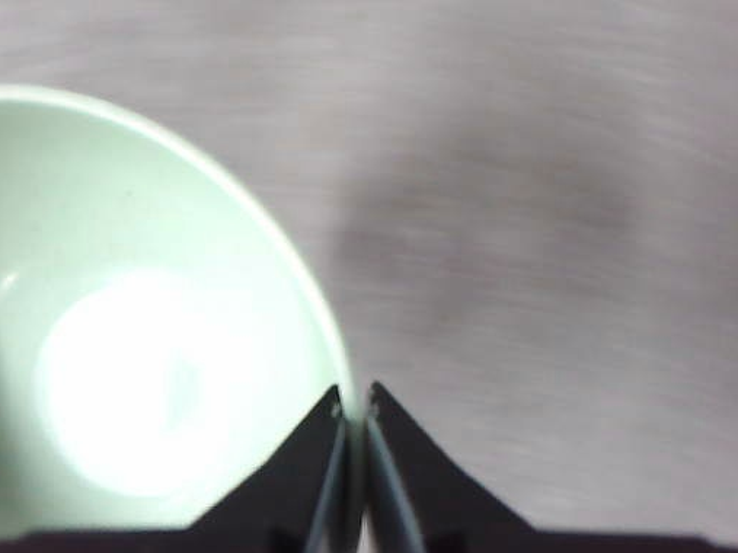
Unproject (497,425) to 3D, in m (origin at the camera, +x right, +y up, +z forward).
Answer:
(0.050, -0.059, 0.259)

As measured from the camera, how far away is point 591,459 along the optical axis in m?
0.246

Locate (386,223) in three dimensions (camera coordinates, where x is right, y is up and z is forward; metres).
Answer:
(0.008, 0.024, 0.294)

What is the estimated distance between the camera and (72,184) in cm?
15.5

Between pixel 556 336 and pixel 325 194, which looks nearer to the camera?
pixel 556 336

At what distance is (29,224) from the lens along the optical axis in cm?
16.0

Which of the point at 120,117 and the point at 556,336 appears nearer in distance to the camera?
the point at 120,117

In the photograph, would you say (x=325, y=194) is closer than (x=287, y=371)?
No

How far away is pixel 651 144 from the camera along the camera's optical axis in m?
0.264

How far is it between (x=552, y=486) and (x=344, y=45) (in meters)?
0.223

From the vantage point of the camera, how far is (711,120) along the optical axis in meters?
0.259

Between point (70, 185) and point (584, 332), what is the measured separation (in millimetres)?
189

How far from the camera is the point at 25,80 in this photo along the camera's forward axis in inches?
15.52

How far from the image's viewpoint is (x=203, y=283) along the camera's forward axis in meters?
0.167

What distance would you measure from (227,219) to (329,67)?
0.190m

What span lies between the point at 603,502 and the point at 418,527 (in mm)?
187

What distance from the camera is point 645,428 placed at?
0.243m

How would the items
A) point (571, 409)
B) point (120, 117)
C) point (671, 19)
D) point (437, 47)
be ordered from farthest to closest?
point (437, 47) → point (671, 19) → point (571, 409) → point (120, 117)

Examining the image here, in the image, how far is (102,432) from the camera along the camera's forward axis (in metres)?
0.172

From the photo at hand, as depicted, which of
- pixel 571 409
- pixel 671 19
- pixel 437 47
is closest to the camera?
pixel 571 409

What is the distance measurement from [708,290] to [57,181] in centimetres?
22.1

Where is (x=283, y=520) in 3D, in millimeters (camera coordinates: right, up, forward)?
(-11, -30, 81)

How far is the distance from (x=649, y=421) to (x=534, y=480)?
0.047 meters
